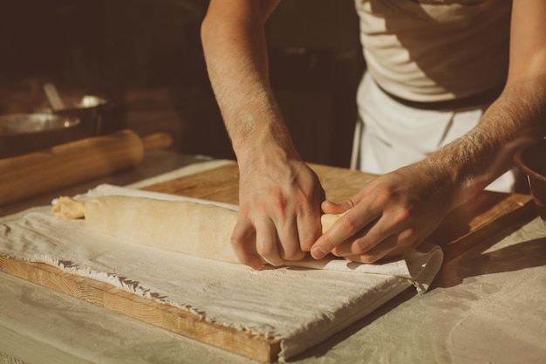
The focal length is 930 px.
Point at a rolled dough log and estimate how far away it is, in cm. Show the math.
Position in the image: (162, 224)
Edge pixels: (52, 209), (324, 230)
Apparent size = sqrt((324 - 52)**2 + (230 - 209)**2) = 273 px
Real size ~ 33.0 cm
Distance = focal length * real size / apparent size = 930 * 33.0 / 273 = 112.4 cm
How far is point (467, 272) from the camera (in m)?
1.06
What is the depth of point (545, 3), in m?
1.15
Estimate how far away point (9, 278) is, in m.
1.09
